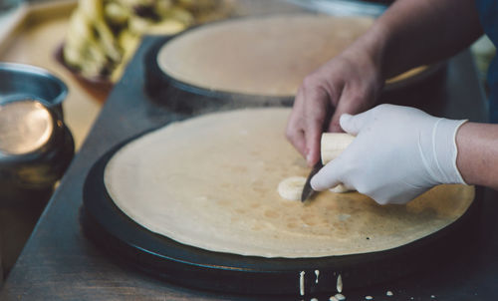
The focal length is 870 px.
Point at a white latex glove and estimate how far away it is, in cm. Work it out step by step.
Position in the image: (394, 154)
Endpoints: (311, 180), (454, 143)
Size in pixels = √((454 - 311)² + (180 - 143)²) = 148 px
Actual size ≈ 14.9 cm
Distance = focal length · actual size / size in pixels = 870 · 14.9 / 148 = 87.6 cm
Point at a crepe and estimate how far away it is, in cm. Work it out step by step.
Position in the image: (245, 197)
Endpoints: (108, 164), (460, 215)
Size in pixels = √((460 - 108)² + (215 - 164)²) = 356 px
Actual size ≈ 39.2 cm
Distance = focal length · actual size / size in pixels = 870 · 39.2 / 356 = 95.8 cm
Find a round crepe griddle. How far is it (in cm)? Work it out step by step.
Position in the image: (239, 264)
Endpoints: (90, 216), (448, 249)
Size in pixels = √((448 - 90)² + (249 - 216)²) = 360 px
Actual size ≈ 35.5 cm
Distance = focal length · actual size / size in pixels = 870 · 35.5 / 360 = 85.8 cm
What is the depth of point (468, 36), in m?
1.152
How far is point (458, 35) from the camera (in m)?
1.147
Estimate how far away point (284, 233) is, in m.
0.903
